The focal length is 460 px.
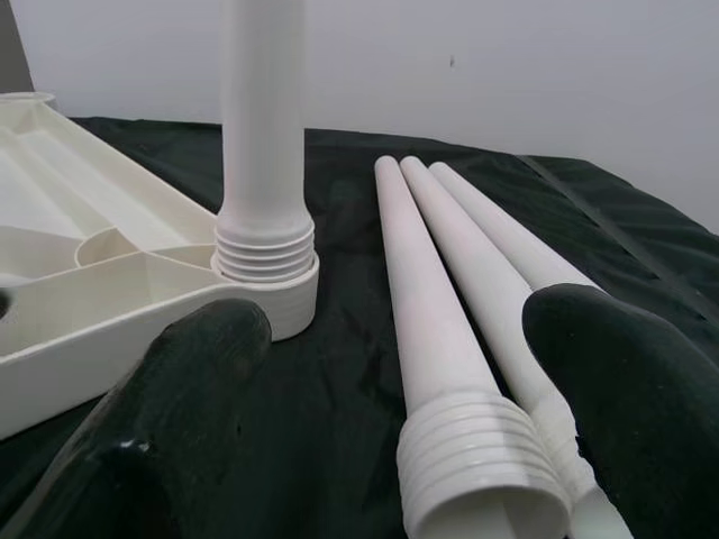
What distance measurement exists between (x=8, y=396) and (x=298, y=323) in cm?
10.5

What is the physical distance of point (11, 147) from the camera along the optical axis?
1.342 feet

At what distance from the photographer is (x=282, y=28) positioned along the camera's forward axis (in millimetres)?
154

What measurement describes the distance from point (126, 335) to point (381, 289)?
13.5 centimetres

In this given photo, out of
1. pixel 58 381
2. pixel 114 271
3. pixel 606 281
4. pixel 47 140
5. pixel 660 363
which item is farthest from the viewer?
pixel 47 140

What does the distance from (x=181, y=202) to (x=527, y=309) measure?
9.03 inches

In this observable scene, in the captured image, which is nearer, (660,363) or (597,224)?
(660,363)

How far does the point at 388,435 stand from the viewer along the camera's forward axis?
16.6 centimetres

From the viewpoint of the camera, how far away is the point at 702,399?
5.8 cm

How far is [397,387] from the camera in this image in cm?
18.8

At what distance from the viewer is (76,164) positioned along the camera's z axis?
372 mm

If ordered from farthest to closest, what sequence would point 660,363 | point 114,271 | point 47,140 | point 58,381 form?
point 47,140
point 114,271
point 58,381
point 660,363

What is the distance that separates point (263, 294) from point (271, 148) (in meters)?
0.059

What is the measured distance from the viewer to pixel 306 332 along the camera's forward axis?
0.216 meters

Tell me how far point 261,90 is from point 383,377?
0.123 m

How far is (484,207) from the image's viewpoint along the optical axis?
0.980 feet

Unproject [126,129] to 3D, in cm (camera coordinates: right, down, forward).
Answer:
(-25.9, -14.9, 50.3)

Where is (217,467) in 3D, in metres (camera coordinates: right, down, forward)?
(-0.022, 0.031, 0.069)

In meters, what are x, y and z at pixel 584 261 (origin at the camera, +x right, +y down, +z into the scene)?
(0.161, -0.001, 0.319)

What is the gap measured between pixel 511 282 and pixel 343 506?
118 mm

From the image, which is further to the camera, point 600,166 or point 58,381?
point 600,166

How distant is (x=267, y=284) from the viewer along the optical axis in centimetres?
18.7

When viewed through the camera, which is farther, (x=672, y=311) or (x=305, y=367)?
(x=672, y=311)
